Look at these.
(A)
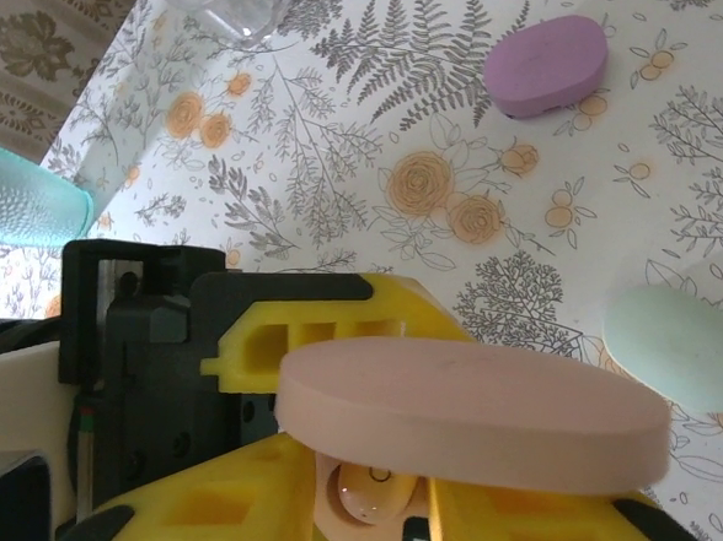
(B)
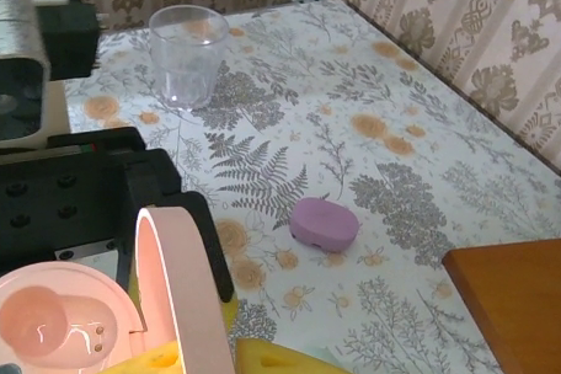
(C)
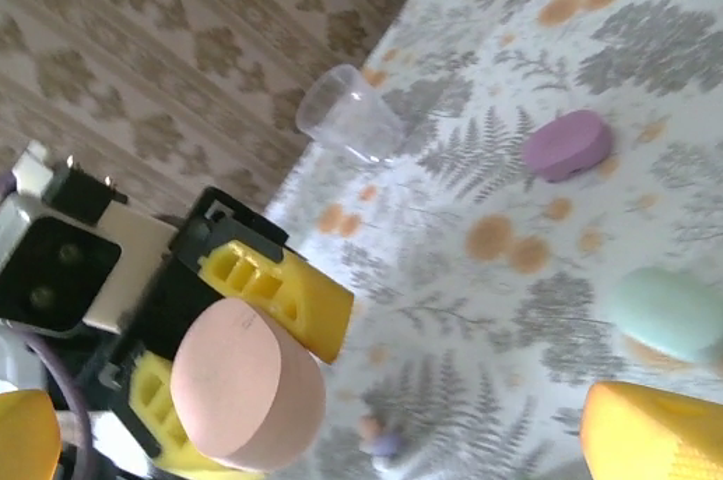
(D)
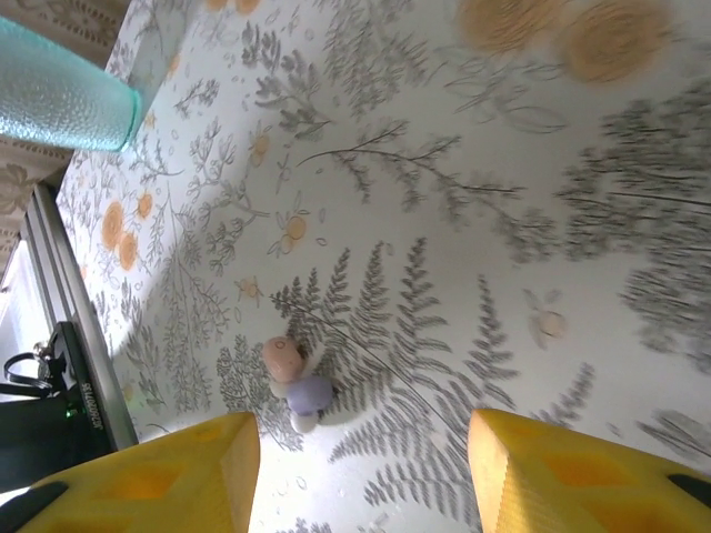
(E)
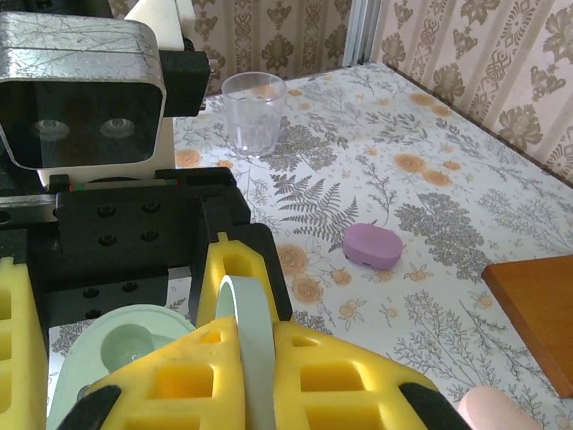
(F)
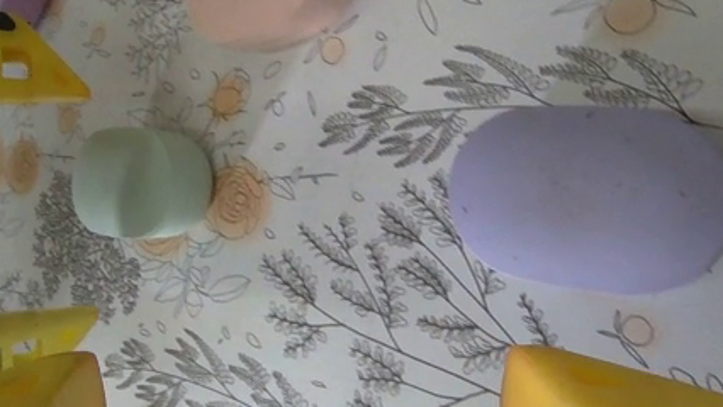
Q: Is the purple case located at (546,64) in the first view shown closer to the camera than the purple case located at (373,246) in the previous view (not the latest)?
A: yes
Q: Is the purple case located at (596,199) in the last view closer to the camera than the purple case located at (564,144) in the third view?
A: yes
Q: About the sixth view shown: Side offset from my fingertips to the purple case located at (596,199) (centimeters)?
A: right 6.2
